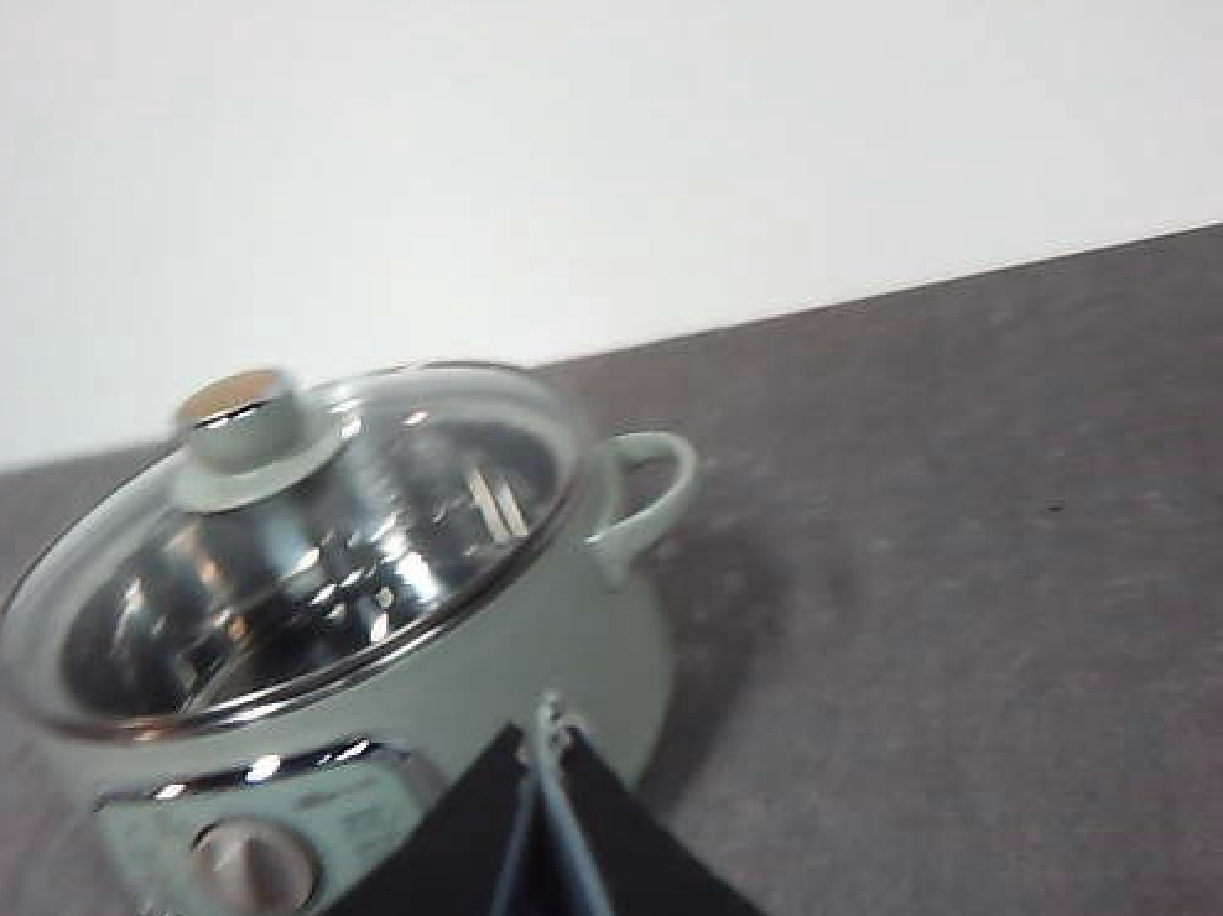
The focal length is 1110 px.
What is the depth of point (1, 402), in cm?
98.2
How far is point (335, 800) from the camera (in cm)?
34.0
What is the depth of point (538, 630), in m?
0.364
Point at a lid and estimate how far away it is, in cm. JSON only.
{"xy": [191, 553], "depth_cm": 50.3}
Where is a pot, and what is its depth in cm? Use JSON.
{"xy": [285, 635], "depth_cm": 52.9}
